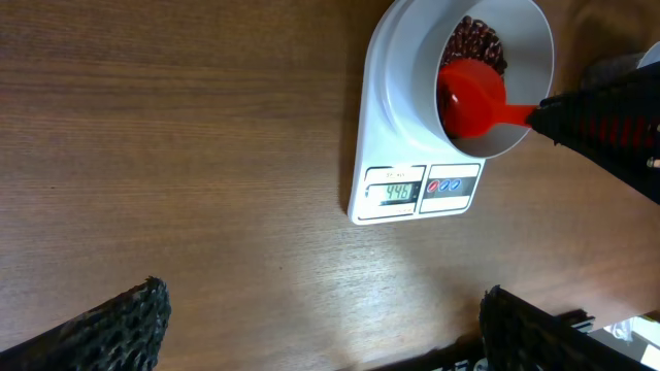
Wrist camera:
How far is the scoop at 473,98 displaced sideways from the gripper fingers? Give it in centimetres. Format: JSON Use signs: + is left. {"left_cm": -10.2}
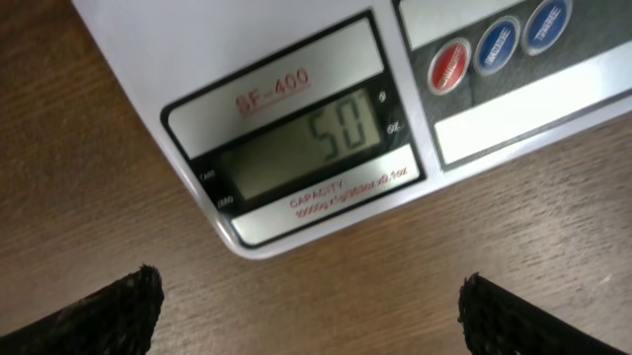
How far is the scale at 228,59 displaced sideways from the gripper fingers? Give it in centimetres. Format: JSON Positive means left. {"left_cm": 2.4}
